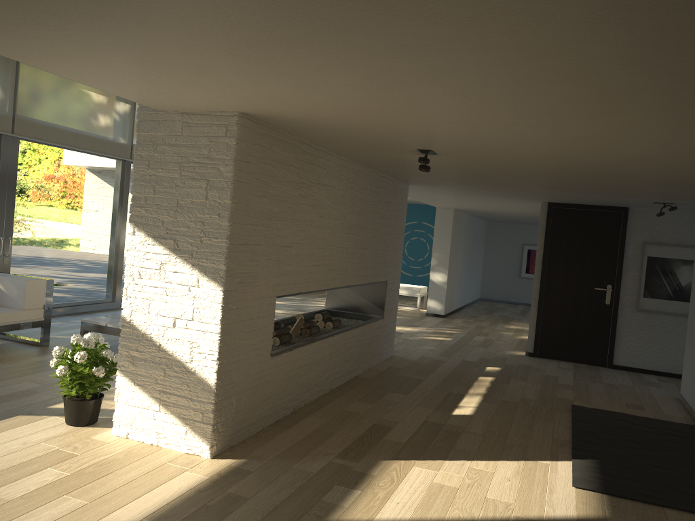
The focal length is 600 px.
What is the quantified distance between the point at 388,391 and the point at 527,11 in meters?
4.09

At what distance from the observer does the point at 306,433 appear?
156 inches

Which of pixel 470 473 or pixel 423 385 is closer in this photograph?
pixel 470 473

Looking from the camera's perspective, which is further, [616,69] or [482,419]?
[482,419]

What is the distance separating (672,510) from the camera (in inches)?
128

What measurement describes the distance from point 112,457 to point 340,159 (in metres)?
2.69

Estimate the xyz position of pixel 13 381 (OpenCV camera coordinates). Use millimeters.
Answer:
(-2520, 972, 4538)

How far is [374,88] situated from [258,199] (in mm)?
1320

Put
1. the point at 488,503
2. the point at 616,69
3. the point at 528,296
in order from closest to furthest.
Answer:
the point at 616,69 → the point at 488,503 → the point at 528,296

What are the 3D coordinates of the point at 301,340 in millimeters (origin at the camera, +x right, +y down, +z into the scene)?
(-380, 725, 4988)

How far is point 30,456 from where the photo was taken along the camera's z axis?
320 cm

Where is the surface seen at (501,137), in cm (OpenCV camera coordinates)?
(87, -65, 339)

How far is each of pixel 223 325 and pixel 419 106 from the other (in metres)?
1.61

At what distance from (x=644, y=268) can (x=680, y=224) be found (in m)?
0.64

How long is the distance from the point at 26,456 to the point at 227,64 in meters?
2.35

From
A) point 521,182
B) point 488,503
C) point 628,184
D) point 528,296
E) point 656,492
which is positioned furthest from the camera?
point 528,296

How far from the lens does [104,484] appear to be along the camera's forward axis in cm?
296

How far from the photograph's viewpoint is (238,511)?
2800mm

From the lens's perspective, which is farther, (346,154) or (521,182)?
(521,182)

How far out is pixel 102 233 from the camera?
26.4 feet

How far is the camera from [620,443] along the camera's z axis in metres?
4.31

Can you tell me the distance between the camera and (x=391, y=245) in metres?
6.37

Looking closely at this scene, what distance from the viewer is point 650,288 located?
23.3 feet
